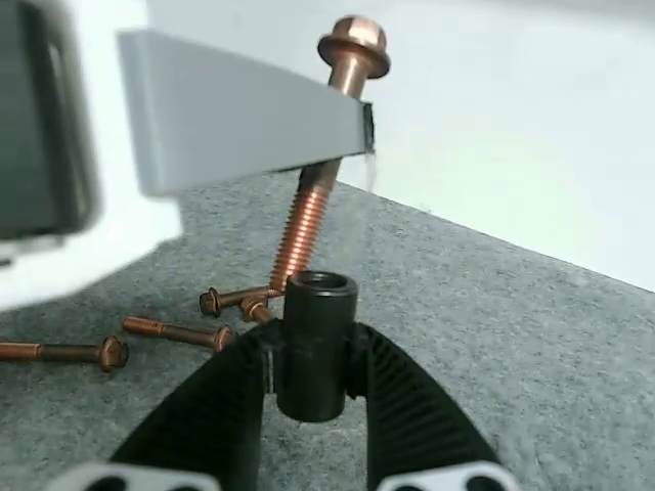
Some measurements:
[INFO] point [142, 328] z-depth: 11.4 in
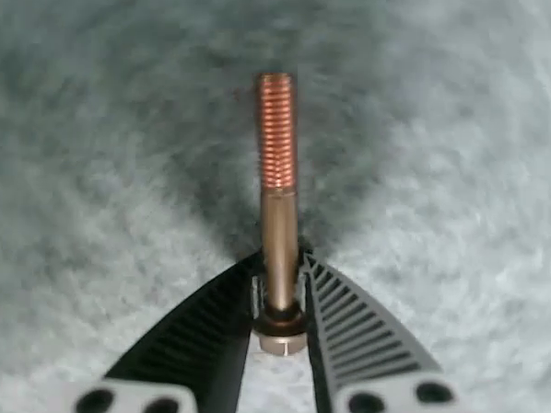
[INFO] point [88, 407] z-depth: 2.9 in
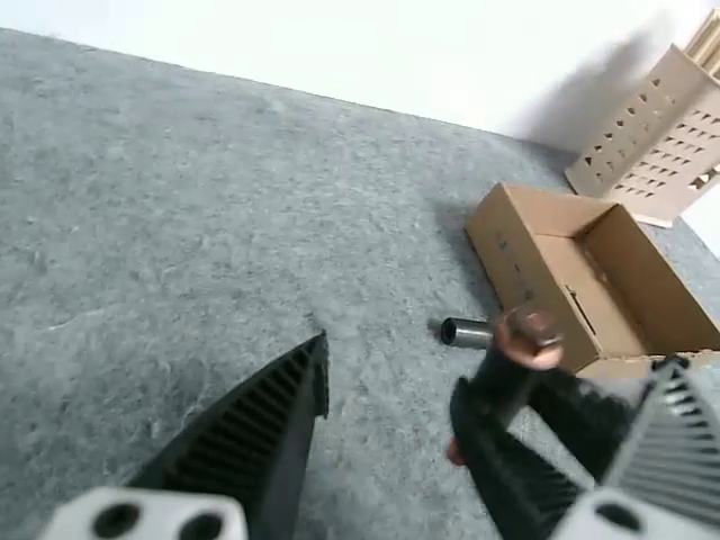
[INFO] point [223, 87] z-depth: 16.0 in
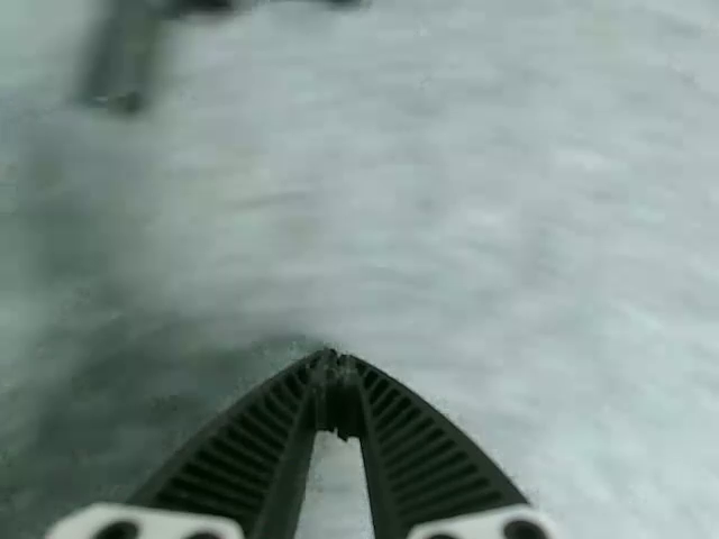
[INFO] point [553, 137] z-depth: 5.7 in
